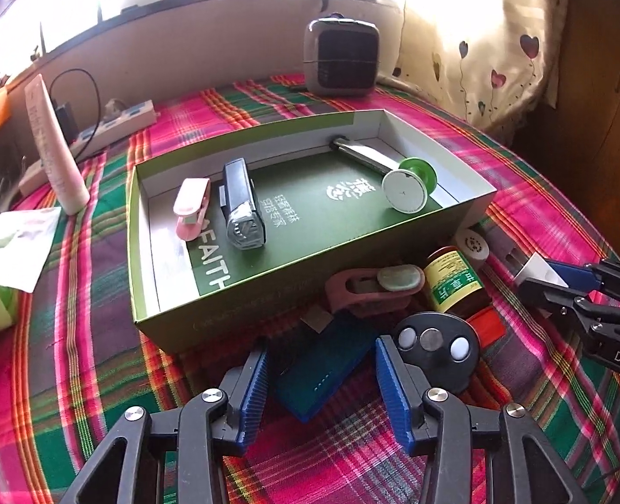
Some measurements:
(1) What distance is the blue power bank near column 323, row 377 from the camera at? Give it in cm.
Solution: 10.7 cm
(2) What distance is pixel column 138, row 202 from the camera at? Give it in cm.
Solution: 16.4 cm
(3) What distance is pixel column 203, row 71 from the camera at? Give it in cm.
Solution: 42.5 cm
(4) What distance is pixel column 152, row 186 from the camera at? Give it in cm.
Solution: 19.3 cm
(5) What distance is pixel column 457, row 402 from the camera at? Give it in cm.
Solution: 6.6 cm
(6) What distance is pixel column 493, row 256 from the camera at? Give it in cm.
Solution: 17.2 cm
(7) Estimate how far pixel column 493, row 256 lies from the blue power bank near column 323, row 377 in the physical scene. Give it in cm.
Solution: 15.7 cm
